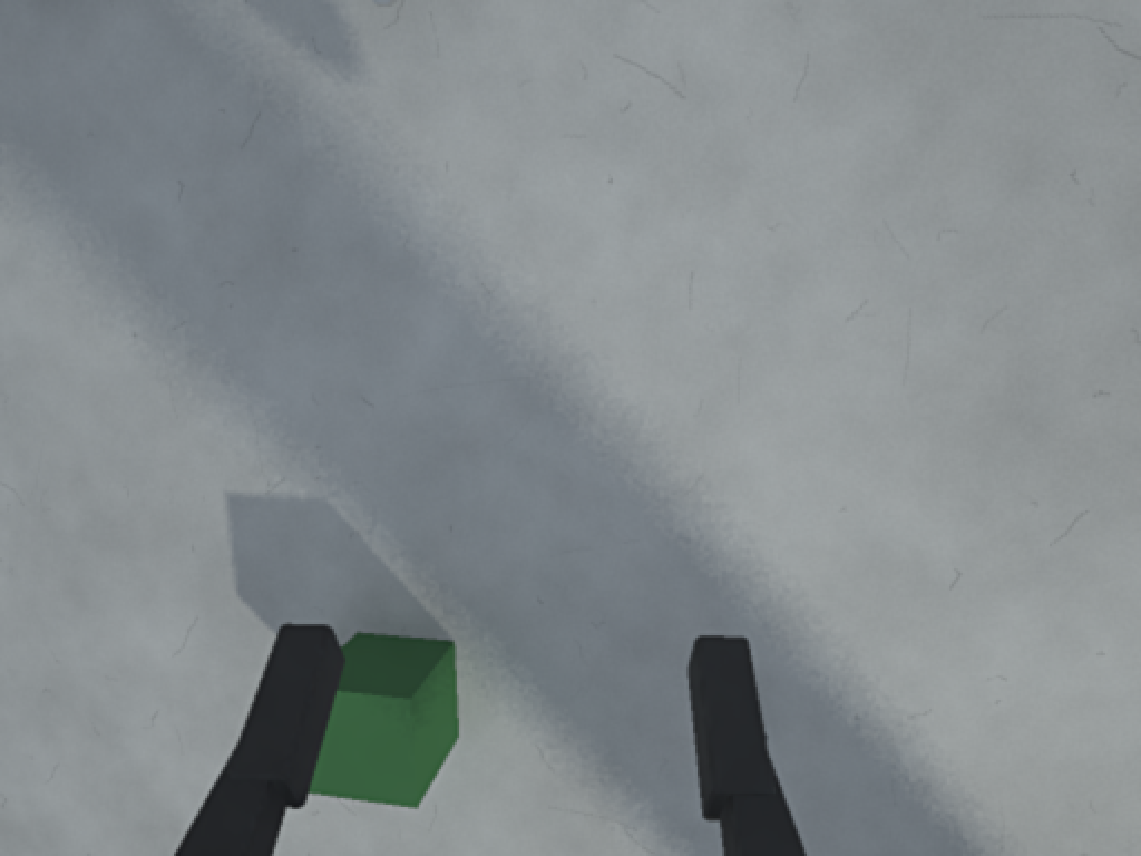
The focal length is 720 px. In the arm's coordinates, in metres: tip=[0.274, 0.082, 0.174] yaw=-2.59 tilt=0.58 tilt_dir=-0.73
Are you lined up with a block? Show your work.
Block: at (391, 721)
Where the gripper would land: (603, 494)
Error right in the picture ≈ -0.055 m
Error up in the picture ≈ -0.065 m
Picture right, in the arm's axes = (cos(yaw), sin(yaw)) = (cos(-2.59), sin(-2.59)) = (-0.852, -0.524)
Picture up, in the arm's axes = (-sin(yaw), cos(yaw)) = (0.524, -0.852)
Move = error right × picture right + error up × picture up = -0.055 × (-0.852, -0.524) + (-0.065) × (0.524, -0.852) = (0.013, 0.084) m
Goal = tip + move = (0.274, 0.082) + (0.013, 0.084) = (0.287, 0.166) m
Distance to move = √(0.013² + 0.084²) = 0.085 m
Lined up (within 0.02 m)? 0.085 ≥ 0.02, so no
